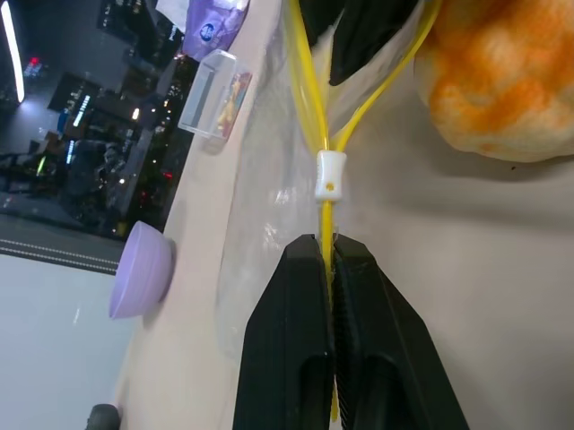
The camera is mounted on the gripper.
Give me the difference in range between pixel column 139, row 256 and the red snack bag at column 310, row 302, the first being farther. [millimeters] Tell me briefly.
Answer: This image doesn't seem to have a red snack bag in it.
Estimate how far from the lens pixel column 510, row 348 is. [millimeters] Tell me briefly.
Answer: Pixel column 510, row 348 sits 101 mm from the camera.
